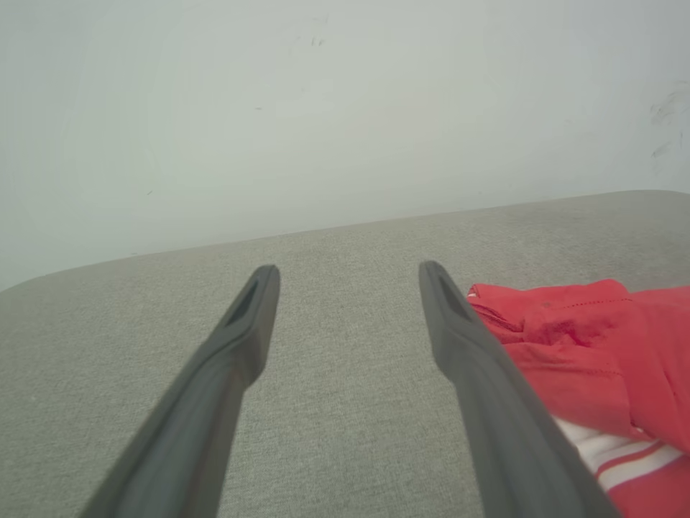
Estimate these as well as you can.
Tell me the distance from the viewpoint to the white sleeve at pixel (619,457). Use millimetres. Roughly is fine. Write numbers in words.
One hundred eighty-two millimetres.
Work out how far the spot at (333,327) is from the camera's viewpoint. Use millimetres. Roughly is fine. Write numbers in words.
Three hundred nine millimetres.
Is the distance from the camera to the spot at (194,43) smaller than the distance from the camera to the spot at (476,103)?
Yes.
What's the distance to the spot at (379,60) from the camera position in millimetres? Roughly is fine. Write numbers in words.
Five hundred seventy-three millimetres.
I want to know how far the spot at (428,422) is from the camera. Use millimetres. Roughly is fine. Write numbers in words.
Two hundred thirty millimetres.
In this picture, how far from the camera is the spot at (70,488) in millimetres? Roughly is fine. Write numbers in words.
Two hundred thirteen millimetres.
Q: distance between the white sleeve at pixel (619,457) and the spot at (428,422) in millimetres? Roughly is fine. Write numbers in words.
One hundred seven millimetres.
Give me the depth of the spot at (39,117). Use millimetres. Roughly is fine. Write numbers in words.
Five hundred forty-nine millimetres.
